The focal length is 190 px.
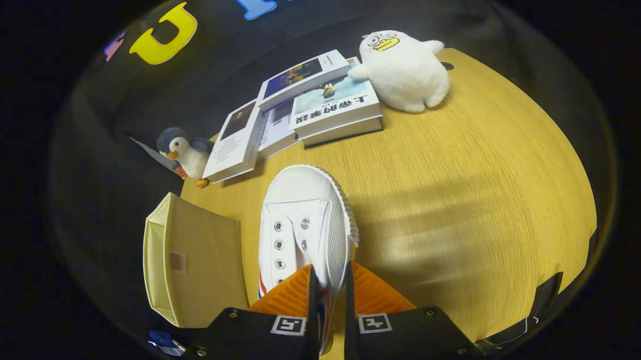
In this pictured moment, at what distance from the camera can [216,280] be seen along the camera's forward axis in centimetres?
26.2

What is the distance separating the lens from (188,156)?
47.9 centimetres

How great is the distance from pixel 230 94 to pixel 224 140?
0.348 metres

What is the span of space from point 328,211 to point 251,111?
0.476m

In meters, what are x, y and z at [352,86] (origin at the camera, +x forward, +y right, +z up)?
(0.331, 0.058, 0.209)

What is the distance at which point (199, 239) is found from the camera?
0.910ft

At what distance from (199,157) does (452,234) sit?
0.640 metres

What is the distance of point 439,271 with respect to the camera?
0.618 feet

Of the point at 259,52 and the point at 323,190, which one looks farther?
the point at 259,52

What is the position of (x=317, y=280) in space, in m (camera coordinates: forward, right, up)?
(0.117, -0.003, -0.079)

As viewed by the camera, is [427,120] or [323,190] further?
[427,120]

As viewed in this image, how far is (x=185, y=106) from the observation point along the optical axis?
659 millimetres

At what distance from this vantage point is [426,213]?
0.235 meters

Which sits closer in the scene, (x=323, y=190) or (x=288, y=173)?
(x=323, y=190)

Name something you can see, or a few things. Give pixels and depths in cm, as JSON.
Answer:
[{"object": "white duck plush", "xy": [403, 70], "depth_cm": 24.4}, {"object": "white canvas shoe", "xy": [302, 225], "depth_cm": 14.4}, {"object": "wooden table", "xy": [467, 206], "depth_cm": 20.8}, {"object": "small penguin plush", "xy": [187, 153], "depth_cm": 47.2}, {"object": "beige fabric storage box", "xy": [195, 260], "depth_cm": 24.7}]

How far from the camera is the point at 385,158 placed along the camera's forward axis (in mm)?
309

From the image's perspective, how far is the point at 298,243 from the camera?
14.0cm

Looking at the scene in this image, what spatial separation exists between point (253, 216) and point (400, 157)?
1.046ft
